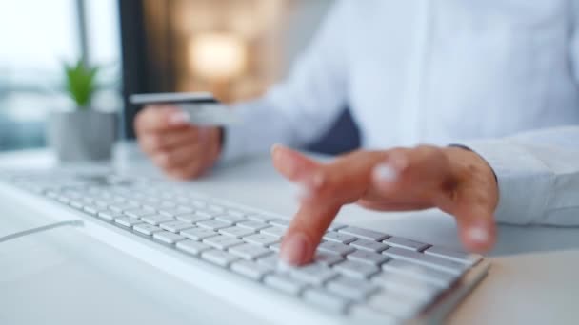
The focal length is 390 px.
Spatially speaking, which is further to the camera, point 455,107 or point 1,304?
point 455,107

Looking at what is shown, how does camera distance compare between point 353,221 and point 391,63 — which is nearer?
point 353,221

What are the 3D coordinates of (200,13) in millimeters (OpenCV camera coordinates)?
(-518, -868, 2275)

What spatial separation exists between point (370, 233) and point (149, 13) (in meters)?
0.98

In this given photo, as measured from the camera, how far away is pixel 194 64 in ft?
7.63

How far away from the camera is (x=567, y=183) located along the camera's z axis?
1.22 feet

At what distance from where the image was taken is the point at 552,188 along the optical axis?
0.37 meters

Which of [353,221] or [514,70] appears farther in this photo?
[514,70]

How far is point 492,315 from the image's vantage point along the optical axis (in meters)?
0.21

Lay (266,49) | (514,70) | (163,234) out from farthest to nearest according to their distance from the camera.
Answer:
1. (266,49)
2. (514,70)
3. (163,234)

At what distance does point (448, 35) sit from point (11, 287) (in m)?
0.73

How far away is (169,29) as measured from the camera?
1.56 metres

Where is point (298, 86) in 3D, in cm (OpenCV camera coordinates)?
(2, -20, 106)

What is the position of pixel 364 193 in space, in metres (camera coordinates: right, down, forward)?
(0.05, 0.02, 0.27)

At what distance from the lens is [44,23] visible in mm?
1124

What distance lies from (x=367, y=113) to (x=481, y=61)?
0.94 feet

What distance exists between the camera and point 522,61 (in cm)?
64

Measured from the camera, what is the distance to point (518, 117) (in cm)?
65

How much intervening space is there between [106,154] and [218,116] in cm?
29

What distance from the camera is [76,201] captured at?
375 millimetres

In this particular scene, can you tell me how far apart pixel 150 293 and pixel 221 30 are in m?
2.59

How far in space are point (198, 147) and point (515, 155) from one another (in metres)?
0.45

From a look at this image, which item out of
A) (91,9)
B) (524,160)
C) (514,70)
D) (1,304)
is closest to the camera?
(1,304)
